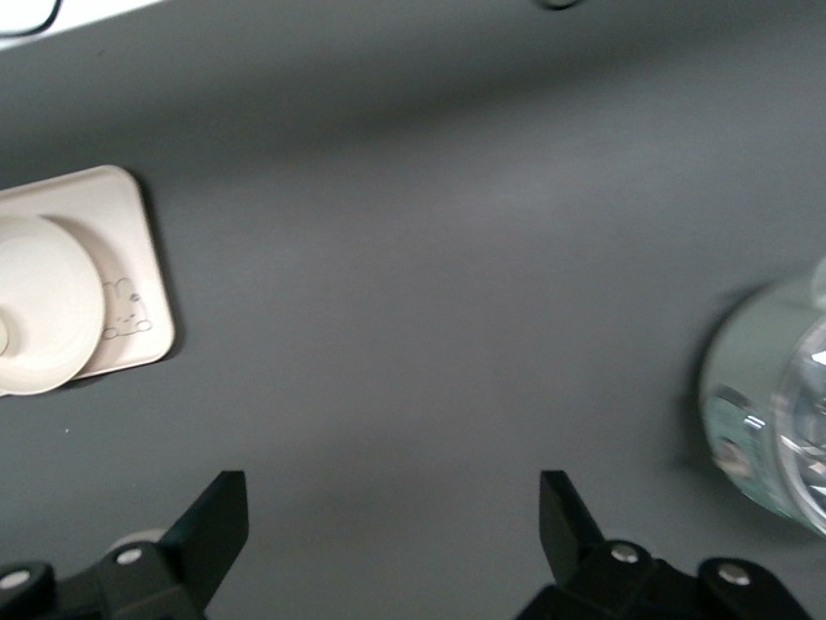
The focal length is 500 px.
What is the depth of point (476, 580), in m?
0.576
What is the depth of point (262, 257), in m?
0.557
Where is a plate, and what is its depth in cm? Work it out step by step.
Location: (49, 280)
Endpoints: (52, 222), (52, 388)
Size in the image = 388 − 222 = 166 px
Physical size ≈ 19.0 cm
Distance from the camera = focal length × physical size / size in the image = 500 × 19.0 / 166 = 57.2 cm
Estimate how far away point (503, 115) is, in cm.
53.3
